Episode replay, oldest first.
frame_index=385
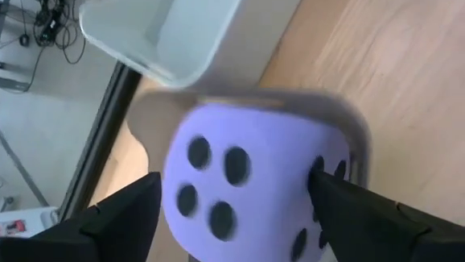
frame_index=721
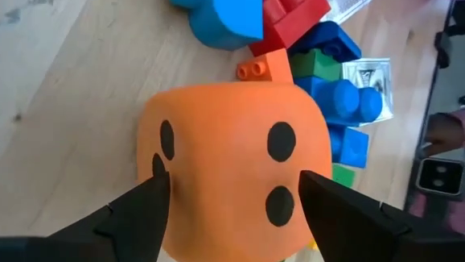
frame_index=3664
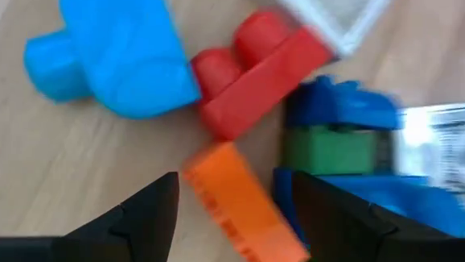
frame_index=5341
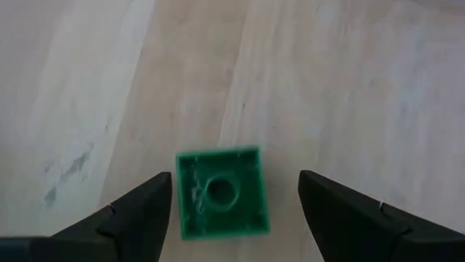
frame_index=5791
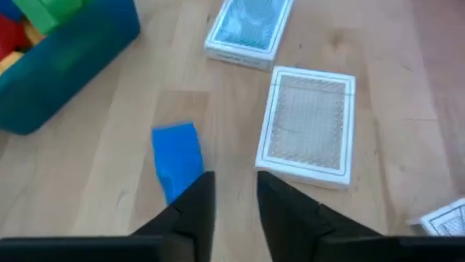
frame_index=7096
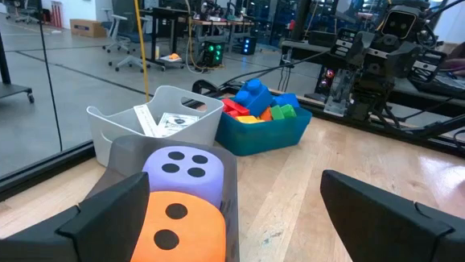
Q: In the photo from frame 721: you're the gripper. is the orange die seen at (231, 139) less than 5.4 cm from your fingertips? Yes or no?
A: Yes.
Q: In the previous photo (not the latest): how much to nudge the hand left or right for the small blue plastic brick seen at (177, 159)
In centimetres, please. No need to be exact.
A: left: 3
